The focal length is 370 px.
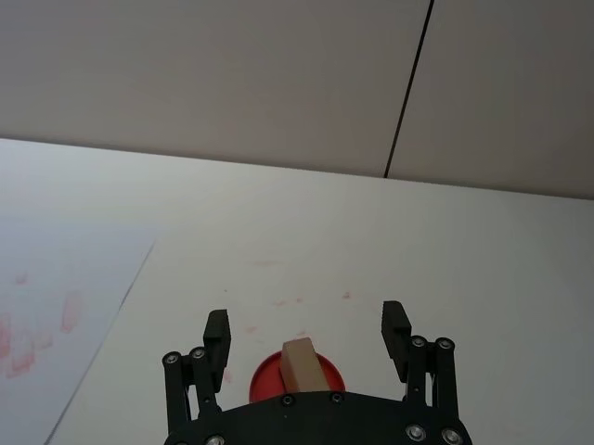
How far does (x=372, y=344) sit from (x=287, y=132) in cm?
28.1

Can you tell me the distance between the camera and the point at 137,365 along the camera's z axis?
0.856 ft

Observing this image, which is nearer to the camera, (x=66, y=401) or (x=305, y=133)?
(x=66, y=401)

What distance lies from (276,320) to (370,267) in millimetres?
113

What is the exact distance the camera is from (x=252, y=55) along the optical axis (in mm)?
402

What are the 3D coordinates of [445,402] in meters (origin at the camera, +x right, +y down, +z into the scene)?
(0.052, 0.063, 0.127)

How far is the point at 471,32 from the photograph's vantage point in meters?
0.38

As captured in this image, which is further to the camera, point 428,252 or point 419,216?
point 419,216

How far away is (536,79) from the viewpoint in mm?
404

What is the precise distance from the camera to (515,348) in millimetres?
303

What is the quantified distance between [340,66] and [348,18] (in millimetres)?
49

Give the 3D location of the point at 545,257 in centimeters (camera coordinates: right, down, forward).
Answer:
(27.4, 3.8, 39.7)

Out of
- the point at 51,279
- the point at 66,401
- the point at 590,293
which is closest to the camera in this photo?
the point at 66,401

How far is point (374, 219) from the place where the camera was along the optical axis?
1.369 feet

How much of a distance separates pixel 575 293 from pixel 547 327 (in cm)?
7.0

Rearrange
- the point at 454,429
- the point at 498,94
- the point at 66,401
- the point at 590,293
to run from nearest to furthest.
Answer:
1. the point at 454,429
2. the point at 66,401
3. the point at 590,293
4. the point at 498,94

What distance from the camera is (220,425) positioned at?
0.337 feet

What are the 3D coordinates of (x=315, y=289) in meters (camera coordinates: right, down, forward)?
(0.018, 0.061, 0.332)

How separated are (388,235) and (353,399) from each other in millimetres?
304

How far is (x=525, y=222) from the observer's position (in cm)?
43.9

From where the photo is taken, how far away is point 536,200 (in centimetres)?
47.4

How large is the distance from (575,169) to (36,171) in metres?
0.68

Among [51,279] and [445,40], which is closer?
[51,279]
